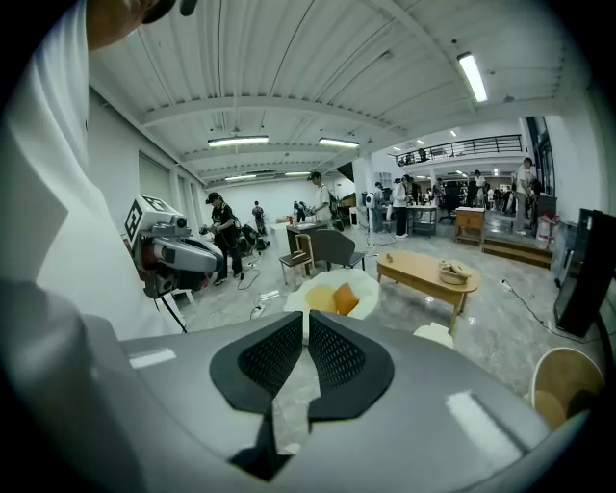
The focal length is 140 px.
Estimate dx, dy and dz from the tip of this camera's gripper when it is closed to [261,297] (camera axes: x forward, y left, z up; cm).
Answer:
(172.1, 61.8, -69.1)

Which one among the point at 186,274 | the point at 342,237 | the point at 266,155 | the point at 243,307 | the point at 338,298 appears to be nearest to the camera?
the point at 186,274

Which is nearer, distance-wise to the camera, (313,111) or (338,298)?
(338,298)

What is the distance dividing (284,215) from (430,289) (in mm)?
5167

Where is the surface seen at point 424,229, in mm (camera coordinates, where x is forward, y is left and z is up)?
(3128, -3004, 308)

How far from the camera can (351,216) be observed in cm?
522.7

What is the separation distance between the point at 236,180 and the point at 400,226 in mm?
5749

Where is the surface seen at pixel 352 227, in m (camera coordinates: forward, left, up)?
(5.225, -1.662, 0.518)

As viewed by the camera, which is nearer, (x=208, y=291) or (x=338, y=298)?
(x=338, y=298)

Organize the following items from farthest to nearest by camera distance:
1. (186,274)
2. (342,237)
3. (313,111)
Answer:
(313,111) > (342,237) > (186,274)

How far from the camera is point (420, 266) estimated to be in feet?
3.666

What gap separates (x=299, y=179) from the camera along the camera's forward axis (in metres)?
5.426

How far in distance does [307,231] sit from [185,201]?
4086 millimetres

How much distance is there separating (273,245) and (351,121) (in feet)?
12.970

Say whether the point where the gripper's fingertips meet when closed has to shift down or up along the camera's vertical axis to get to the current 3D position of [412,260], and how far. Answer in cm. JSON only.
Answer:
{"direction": "down", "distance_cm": 13.4}

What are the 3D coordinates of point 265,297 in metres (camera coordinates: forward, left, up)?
(1.814, 0.567, -0.736)

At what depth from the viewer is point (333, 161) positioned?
16.787 feet

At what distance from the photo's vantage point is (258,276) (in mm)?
2441

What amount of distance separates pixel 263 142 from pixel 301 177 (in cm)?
237.8

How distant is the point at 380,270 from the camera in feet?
4.470

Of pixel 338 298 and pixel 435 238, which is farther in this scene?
pixel 435 238

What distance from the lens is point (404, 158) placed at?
4616mm

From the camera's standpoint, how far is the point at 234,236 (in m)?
2.483

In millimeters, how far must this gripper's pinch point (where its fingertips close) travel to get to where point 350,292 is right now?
1222

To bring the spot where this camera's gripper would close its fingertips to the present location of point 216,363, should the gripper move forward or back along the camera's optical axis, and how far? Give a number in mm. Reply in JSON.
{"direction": "back", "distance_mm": 67}

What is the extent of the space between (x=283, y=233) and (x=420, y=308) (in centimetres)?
315.7

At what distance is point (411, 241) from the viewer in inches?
118.21
